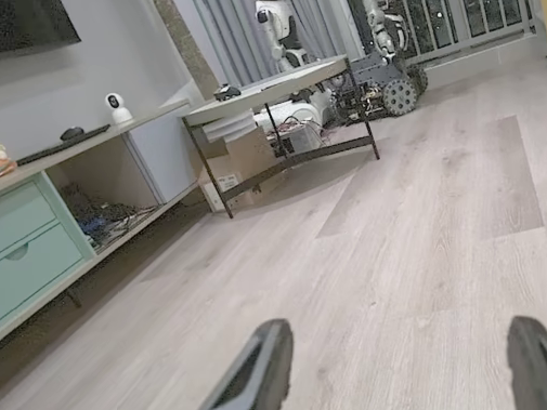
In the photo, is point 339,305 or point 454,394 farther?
point 339,305

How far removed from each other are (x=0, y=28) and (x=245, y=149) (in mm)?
1012

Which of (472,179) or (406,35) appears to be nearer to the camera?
(472,179)

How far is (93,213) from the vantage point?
8.003 ft

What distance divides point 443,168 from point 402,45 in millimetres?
1596

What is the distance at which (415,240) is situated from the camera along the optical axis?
4.894 ft

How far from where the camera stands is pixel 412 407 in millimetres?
868

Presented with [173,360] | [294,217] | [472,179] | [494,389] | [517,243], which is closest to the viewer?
[494,389]

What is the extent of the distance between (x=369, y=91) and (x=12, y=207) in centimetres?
229.9

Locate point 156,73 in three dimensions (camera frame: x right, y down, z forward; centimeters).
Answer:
(-60.7, -71.0, 324.3)

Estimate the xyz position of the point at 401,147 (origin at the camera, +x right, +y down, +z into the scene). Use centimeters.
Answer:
(59.8, -26.9, 251.6)

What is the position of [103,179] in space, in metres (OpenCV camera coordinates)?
(-0.688, -0.099, 2.507)

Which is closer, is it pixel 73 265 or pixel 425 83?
pixel 73 265

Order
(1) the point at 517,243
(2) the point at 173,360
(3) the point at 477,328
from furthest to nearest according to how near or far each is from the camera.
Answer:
(2) the point at 173,360 > (1) the point at 517,243 > (3) the point at 477,328

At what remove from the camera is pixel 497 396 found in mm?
801

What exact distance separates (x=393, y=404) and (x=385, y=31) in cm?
283.4

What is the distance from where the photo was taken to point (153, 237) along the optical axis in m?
2.725

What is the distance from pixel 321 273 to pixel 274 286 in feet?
0.474

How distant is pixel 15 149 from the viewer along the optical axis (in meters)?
2.385

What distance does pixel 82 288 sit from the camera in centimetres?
240.4

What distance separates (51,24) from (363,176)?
145.1 cm

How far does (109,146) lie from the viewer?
7.938 feet

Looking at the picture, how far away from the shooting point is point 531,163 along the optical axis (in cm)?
166.8
